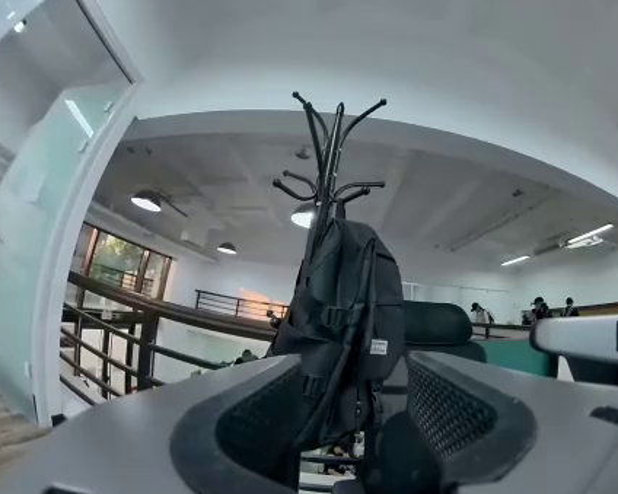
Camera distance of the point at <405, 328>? 69.6 centimetres
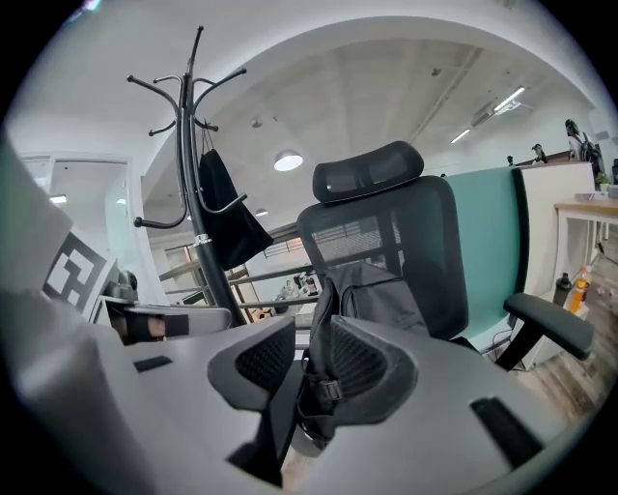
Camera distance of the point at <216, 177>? 30.6 centimetres
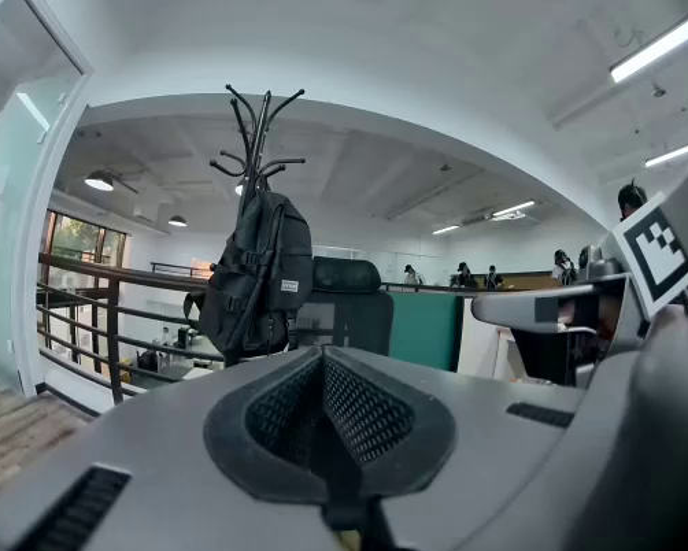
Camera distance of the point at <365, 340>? 91.8 centimetres
